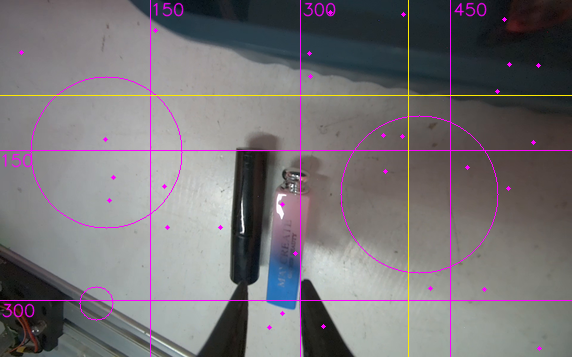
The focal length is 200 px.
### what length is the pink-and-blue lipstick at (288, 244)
81 mm.

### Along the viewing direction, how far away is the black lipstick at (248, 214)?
122 mm.

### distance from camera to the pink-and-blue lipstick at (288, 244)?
118 mm.

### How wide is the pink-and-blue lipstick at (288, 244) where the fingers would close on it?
20 mm.

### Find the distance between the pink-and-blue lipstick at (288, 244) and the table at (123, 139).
145 mm.

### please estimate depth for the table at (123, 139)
155 mm.

